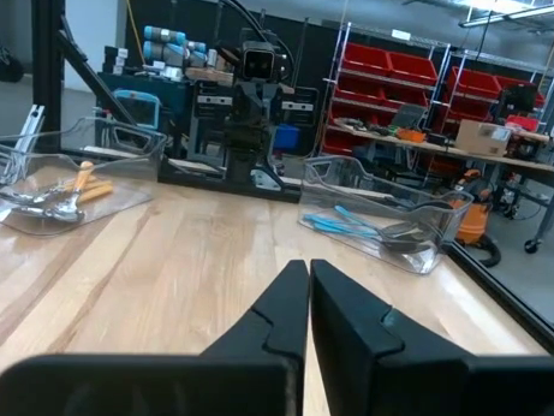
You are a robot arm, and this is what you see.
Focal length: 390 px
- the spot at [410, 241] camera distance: 23.7 inches
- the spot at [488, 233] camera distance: 150.5 inches
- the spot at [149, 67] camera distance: 107.3 inches
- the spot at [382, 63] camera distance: 185.9 inches
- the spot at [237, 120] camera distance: 27.0 inches
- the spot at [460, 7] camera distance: 189.2 inches
